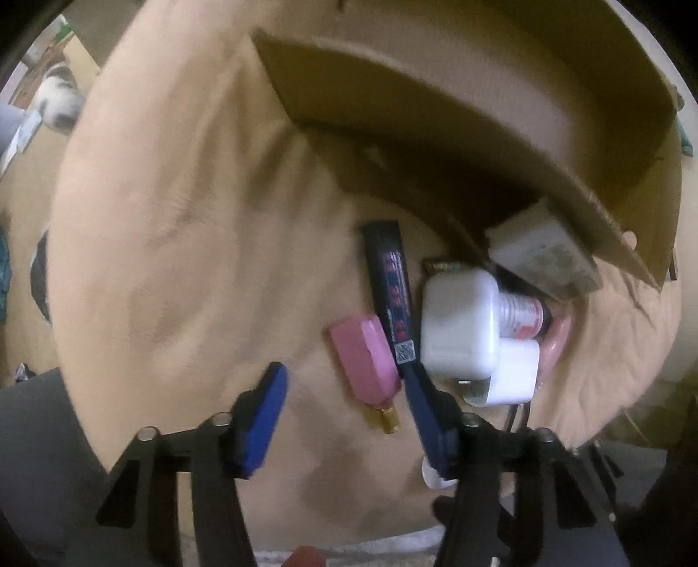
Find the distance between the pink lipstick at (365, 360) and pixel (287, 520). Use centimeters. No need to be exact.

9 centimeters

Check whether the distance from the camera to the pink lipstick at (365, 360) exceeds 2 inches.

yep

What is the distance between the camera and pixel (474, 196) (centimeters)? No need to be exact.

11 centimeters

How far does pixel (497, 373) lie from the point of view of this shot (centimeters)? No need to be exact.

11 centimeters

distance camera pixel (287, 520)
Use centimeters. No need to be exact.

9 centimeters

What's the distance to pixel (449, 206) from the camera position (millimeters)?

108 millimeters

